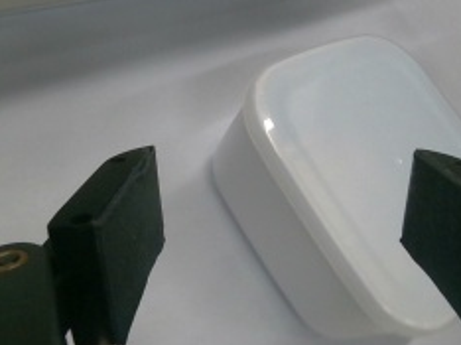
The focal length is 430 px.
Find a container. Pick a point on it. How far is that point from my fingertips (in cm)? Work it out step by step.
Where the fingertips would meet: at (275, 170), depth ≈ 10.8 cm
Container: at (343, 107), depth ≈ 18.1 cm
Forward = object depth − fingertip depth = 18.1 − 10.8 = 7.3 cm
Right of the fingertips ≈ 3.2 cm
Down from the fingertips ≈ -3.0 cm
Total distance = √(forward² + right² + down²) = √(7.3² + 3.2² + (-3.0)²) = 8.5 cm
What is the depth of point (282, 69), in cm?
17.3
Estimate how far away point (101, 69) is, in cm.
21.3
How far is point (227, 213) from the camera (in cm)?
21.1
